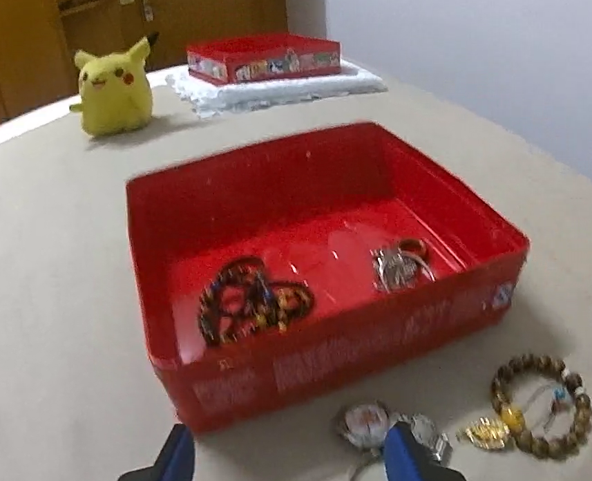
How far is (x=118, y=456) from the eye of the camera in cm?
21.6

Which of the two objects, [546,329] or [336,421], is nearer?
[336,421]

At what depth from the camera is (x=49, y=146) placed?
0.69 metres

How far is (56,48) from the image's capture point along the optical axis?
1.64m

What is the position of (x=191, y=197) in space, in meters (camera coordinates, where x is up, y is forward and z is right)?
(0.042, 0.391, -0.097)

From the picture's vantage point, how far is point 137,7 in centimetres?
219.2

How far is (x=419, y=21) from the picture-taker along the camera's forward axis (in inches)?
57.37

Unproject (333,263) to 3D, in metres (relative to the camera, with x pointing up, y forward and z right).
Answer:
(-0.019, 0.349, 0.031)

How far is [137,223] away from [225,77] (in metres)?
0.46

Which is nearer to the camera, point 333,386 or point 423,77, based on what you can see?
point 333,386

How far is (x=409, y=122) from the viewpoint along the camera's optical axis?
62.2 cm

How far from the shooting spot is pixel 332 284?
1.082 feet

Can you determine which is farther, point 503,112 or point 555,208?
point 503,112

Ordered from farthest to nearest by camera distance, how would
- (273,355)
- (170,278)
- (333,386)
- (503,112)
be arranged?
1. (503,112)
2. (170,278)
3. (333,386)
4. (273,355)

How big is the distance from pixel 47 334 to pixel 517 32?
135.3 centimetres

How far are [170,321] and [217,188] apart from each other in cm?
14.6

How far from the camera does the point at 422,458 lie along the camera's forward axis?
90mm

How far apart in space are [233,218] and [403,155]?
173mm

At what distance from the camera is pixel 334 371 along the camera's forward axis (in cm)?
23.8

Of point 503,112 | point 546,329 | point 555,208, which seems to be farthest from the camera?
point 503,112

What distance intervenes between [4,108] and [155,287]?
6.651 ft

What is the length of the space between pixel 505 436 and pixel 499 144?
479mm

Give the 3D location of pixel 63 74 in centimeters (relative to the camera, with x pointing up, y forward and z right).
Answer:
(85.3, 172.6, -109.5)
